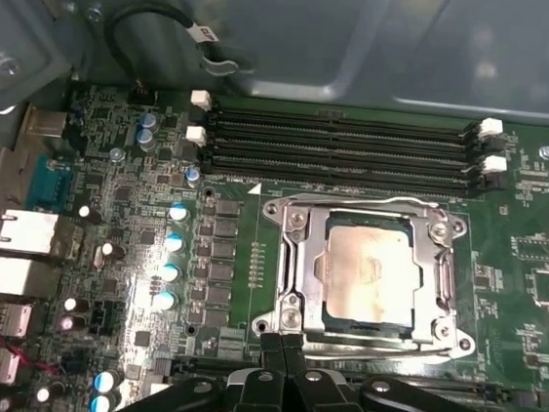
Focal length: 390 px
At what distance from the camera does the cpu cover located at (442, 286) appear? Answer in a sentence.
It's 0.184 metres away.

Looking at this photo, what's the depth of the green motherboard located at (124, 209)? Answer in a sentence.
It's about 0.188 metres away.

Estimate the camera's range to pixel (277, 205). Tell me briefly.
Depth: 0.193 metres.

Checking: how far is pixel (126, 61) from my camera right now? Tell me briefly.
Maybe 0.182 metres.

Next: pixel (61, 320) or pixel (255, 105), which is closer to the camera? Tell me briefly.
Pixel (61, 320), by the look of it.

